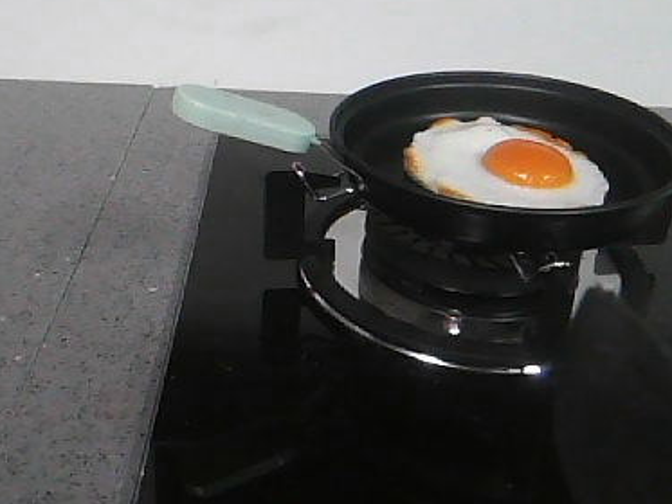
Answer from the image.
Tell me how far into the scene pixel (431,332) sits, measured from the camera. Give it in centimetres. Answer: 41.6cm.
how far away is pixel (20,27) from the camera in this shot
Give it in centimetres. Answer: 67.8cm.
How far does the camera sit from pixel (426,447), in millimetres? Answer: 365mm.
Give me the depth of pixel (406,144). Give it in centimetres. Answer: 48.0cm.
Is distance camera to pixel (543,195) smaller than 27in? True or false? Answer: True.
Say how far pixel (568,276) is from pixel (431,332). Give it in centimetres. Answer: 6.9cm.
